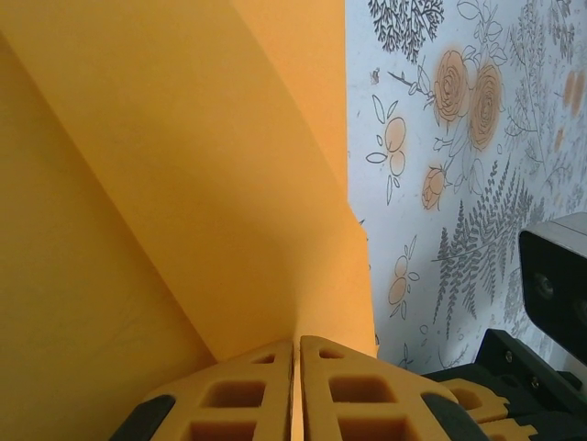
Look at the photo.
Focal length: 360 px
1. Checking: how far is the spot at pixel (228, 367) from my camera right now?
Looks like 0.075m.
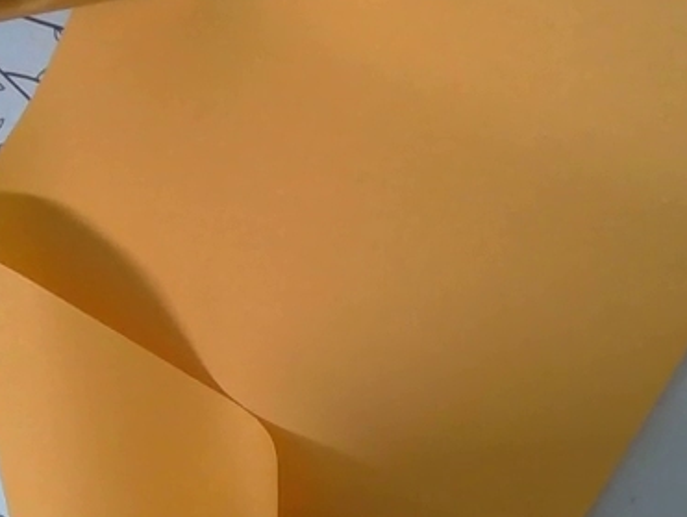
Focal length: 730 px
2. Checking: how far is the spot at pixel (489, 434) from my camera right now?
Looks like 0.085m.
